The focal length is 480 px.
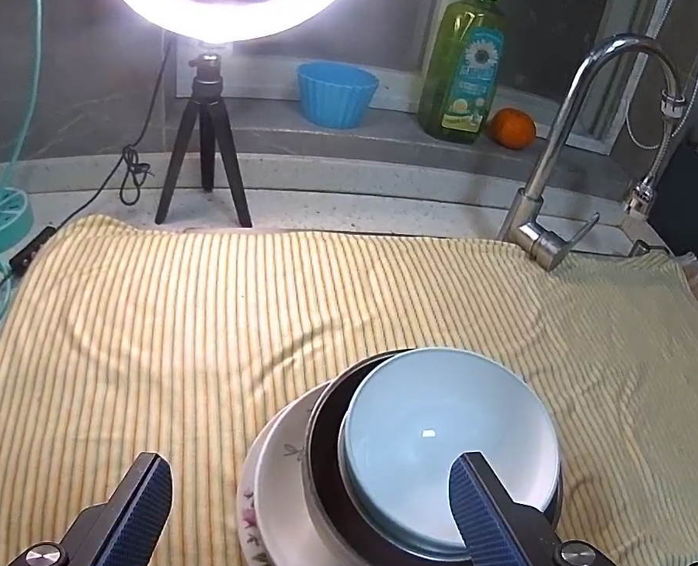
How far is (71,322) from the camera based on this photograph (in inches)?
14.35

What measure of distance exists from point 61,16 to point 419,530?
61.9 centimetres

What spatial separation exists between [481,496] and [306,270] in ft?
1.280

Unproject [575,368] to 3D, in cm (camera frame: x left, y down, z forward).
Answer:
(-23.3, 8.2, 44.4)

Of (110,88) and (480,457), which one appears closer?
(480,457)

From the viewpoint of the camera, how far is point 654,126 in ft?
2.326

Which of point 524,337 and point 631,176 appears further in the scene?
point 631,176

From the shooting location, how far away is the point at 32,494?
252mm

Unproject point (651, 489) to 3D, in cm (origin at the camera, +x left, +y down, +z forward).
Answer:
(-29.1, 18.3, 35.3)

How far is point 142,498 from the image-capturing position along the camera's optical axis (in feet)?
0.294

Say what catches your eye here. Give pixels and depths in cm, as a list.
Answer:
- striped cloth (204, 315): 40.3 cm
- dark metal bowl (328, 478): 20.8 cm
- pale blue bowl (441, 432): 22.7 cm
- white floral plate (278, 517): 24.4 cm

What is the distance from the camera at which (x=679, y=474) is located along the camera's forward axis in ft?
1.212

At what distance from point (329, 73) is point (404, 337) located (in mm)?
425

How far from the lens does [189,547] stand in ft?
0.842

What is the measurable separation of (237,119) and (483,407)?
518 mm

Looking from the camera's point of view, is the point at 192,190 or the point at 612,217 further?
the point at 612,217

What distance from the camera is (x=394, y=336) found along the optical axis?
0.426 m

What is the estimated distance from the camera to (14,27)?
41.6cm
